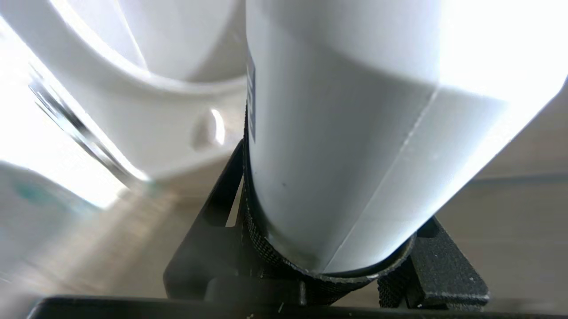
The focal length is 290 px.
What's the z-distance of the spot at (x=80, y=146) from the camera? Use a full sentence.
Relative to the camera, the spot at (x=80, y=146) sits at a depth of 35.0 centimeters.
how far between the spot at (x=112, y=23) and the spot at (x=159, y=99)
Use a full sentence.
The direct distance between the spot at (x=112, y=23) and the spot at (x=159, y=99) works out to 7.8 centimeters.
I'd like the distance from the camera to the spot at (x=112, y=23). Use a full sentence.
The distance between the lens and the spot at (x=112, y=23) is 26.4 centimeters.
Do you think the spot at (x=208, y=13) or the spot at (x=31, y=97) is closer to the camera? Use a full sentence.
In this photo, of the spot at (x=208, y=13) and the spot at (x=31, y=97), the one closer to the camera is the spot at (x=208, y=13).
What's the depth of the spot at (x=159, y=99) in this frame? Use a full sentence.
In this image, the depth of the spot at (x=159, y=99) is roughly 29.9 centimeters.
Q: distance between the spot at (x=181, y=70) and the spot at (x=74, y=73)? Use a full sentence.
The distance separating the spot at (x=181, y=70) and the spot at (x=74, y=73) is roughly 11.1 centimeters.
